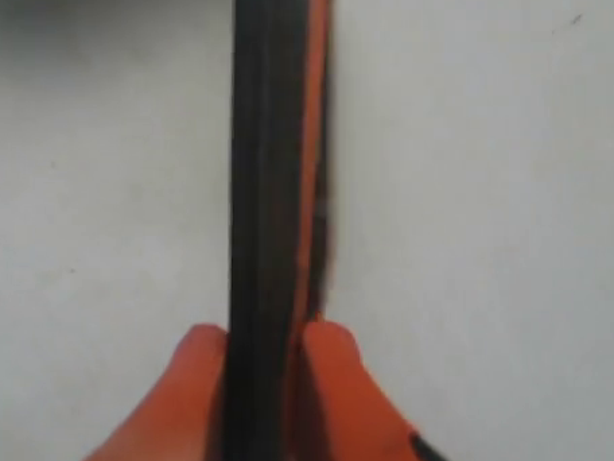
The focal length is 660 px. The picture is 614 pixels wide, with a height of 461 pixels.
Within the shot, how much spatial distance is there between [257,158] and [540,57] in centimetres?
30.7

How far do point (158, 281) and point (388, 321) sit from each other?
12.9cm

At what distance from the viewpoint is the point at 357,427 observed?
8.4 cm

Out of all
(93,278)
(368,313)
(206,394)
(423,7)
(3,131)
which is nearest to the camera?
(206,394)

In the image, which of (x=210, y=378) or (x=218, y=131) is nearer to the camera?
(x=210, y=378)

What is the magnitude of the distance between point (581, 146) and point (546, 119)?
0.031m

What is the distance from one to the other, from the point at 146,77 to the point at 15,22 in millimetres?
55

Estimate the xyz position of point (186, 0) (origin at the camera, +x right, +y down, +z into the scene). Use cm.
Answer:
(-5.1, -9.8, 27.8)

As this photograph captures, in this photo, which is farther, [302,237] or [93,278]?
[93,278]

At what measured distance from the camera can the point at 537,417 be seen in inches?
16.84

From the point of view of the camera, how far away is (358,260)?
34.6 centimetres

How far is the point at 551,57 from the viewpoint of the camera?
0.363 m

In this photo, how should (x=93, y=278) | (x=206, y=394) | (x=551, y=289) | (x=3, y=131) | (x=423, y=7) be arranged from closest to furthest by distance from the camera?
(x=206, y=394) < (x=3, y=131) < (x=93, y=278) < (x=423, y=7) < (x=551, y=289)

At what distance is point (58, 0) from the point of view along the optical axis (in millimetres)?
258

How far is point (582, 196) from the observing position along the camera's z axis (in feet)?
1.300

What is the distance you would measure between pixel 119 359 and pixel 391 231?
0.150 meters

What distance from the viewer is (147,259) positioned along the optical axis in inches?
11.80

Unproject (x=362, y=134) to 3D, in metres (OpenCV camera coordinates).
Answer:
(0.028, -0.048, 0.328)

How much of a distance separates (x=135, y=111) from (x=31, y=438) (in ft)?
0.506

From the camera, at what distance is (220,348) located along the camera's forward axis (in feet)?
0.342

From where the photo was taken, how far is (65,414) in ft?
0.992

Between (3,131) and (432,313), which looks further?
(432,313)

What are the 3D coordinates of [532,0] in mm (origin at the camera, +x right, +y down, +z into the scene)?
(117, -120, 350)
